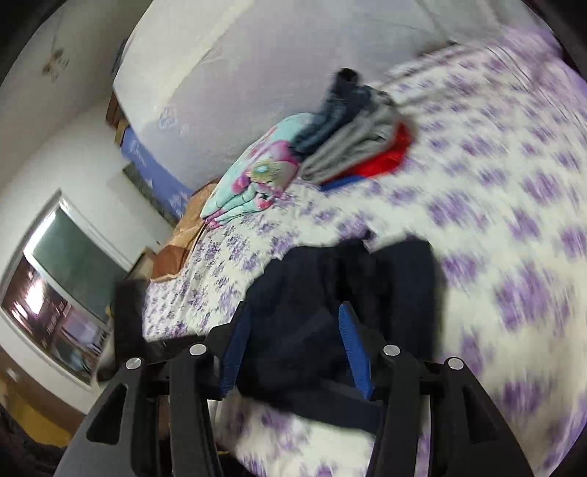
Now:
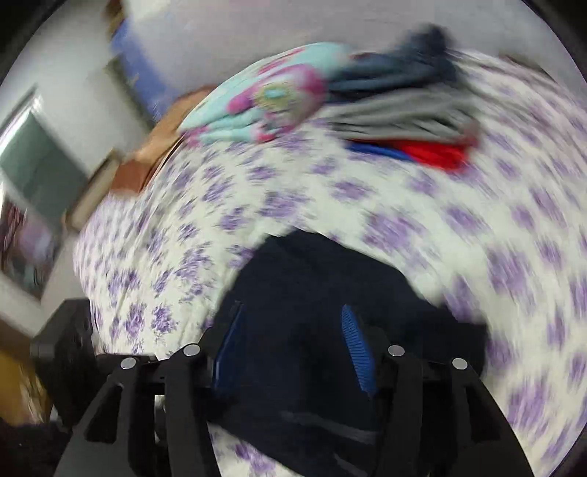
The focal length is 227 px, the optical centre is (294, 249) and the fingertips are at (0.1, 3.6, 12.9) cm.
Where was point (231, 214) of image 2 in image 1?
[250, 259]
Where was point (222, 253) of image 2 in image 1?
[246, 285]
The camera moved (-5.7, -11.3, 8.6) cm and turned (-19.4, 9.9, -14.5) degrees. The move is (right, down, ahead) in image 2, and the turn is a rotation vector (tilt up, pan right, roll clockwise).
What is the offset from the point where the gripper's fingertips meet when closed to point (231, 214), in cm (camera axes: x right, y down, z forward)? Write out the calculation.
In image 1: (250, 259)
Lens distortion: small
Without the rotation = (250, 259) rotated by (19.4, -9.9, 14.5) degrees = (213, 161)
Parallax in y = 161 - 214 = -53 px
Pixels from centre = 161 - 249 = -88 px
Depth = (focal length * move down - pixels from centre * move ahead) / parallax = (227 * (-11.3) - (-88) * 8.6) / (-53) = (-2565.1 - (-756.8)) / (-53) = -1808.3 / (-53) = 34.1 cm
Right of the camera ≈ -9.9 cm
Down from the camera ≈ -5.5 cm
From the fingertips = (right, down, depth) - fingertips = (-9.9, -5.5, 34.1) - (0.1, 3.6, 12.9) = (-10.0, -9.1, 21.2) cm
Would the fingertips close on that exact spot? no
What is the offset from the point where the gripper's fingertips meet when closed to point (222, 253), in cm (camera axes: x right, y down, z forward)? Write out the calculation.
In image 1: (246, 285)
Lens distortion: small
Without the rotation = (246, 285) rotated by (19.4, -9.9, 14.5) degrees = (204, 188)
Parallax in y = 188 - 253 = -65 px
Pixels from centre = 188 - 249 = -61 px
Depth = (focal length * move down - pixels from centre * move ahead) / parallax = (227 * (-11.3) - (-61) * 8.6) / (-65) = (-2565.1 - (-524.6)) / (-65) = -2040.5 / (-65) = 31.4 cm
Right of the camera ≈ -10.4 cm
Down from the camera ≈ 0.6 cm
From the fingertips = (right, down, depth) - fingertips = (-10.4, 0.6, 31.4) - (0.1, 3.6, 12.9) = (-10.5, -3.0, 18.5) cm
Would the fingertips close on that exact spot? no
